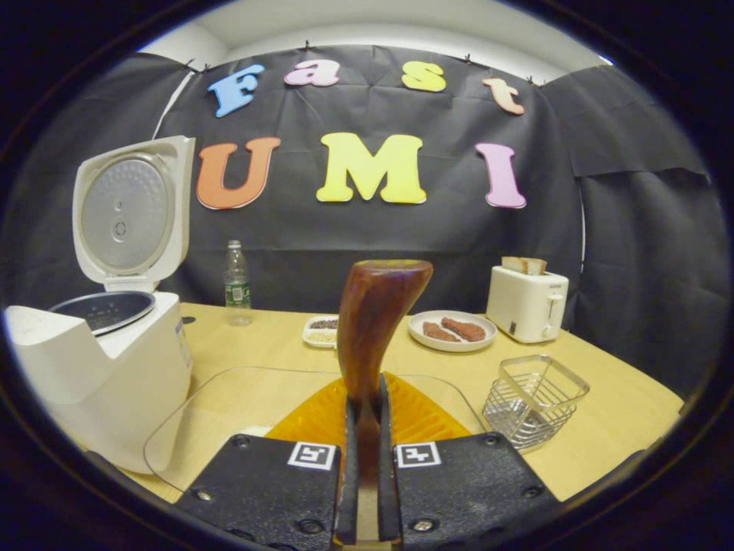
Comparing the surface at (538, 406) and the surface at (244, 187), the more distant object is the surface at (244, 187).
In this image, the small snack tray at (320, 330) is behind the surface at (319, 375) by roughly 0.171 meters.
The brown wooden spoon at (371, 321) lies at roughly 0.090 meters from the camera.
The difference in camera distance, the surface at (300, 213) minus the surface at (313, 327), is 0.183 meters.
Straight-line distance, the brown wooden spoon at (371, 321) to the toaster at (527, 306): 0.496 meters.
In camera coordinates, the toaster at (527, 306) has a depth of 0.444 meters.
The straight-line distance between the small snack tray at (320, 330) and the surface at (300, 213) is 0.430 meters.
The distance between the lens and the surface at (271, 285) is 0.751 meters.
